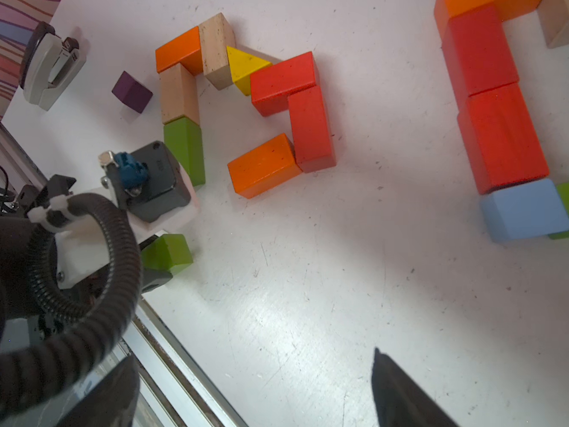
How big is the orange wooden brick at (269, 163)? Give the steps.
True size ≈ 6.0 cm
Endpoints: (232, 183), (292, 152)
Size in the image = sqrt((292 - 232)^2 + (183 - 152)^2) = 68 px
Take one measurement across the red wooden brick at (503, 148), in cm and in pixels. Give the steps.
True size ≈ 6.1 cm
Endpoints: (487, 91), (514, 184)
Size in the image = sqrt((514 - 487)^2 + (184 - 91)^2) = 97 px
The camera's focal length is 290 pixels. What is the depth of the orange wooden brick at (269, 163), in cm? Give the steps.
Depth = focal length * true size / size in the image = 290 * 6.0 / 68 = 25.6 cm
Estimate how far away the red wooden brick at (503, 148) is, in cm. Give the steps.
Depth = focal length * true size / size in the image = 290 * 6.1 / 97 = 18.2 cm
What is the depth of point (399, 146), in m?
0.24
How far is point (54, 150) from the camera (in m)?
0.42
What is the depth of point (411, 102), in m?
0.24
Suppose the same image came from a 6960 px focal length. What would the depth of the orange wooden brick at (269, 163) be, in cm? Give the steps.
Depth = focal length * true size / size in the image = 6960 * 6.0 / 68 = 614.1 cm
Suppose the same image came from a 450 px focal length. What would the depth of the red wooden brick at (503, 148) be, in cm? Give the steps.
Depth = focal length * true size / size in the image = 450 * 6.1 / 97 = 28.3 cm
